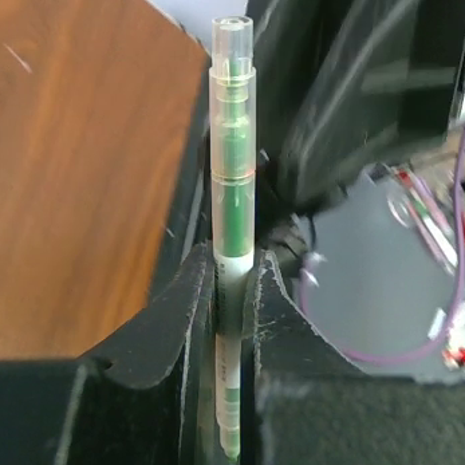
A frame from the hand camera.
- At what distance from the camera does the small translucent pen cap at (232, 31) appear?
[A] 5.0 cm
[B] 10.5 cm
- B
